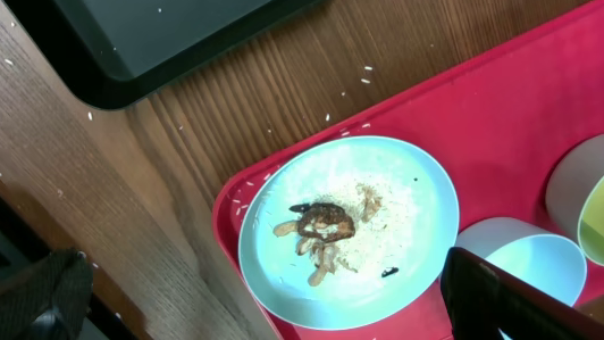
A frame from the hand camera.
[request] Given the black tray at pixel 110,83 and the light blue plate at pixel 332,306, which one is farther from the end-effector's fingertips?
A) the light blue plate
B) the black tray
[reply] A
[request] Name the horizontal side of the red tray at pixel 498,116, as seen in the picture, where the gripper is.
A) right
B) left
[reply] B
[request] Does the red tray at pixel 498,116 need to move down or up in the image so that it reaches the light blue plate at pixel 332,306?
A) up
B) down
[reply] B
